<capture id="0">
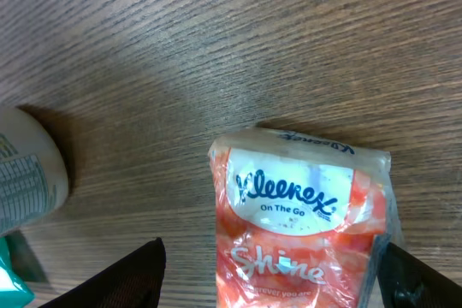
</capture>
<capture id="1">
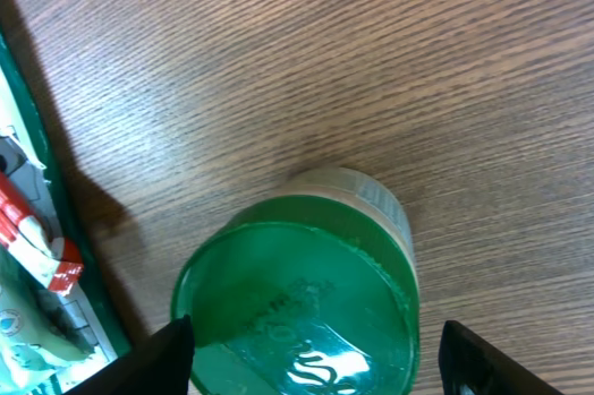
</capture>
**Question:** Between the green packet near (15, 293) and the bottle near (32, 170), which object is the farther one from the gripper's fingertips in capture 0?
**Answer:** the green packet

